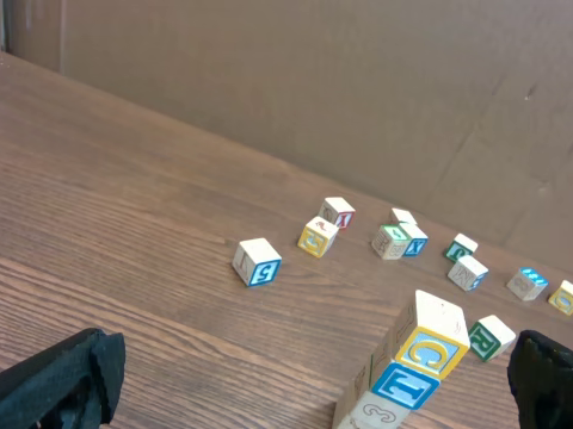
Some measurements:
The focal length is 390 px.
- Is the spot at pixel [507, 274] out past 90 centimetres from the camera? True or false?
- false
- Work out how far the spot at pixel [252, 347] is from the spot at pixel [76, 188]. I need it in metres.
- ~0.241 metres
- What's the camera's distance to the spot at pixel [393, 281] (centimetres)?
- Estimated at 43.8 centimetres.
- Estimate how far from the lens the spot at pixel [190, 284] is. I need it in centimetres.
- 33.4 centimetres from the camera.
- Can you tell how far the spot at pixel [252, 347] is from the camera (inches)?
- I'd say 11.8 inches.
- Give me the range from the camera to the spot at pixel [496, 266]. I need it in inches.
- About 22.0 inches from the camera.
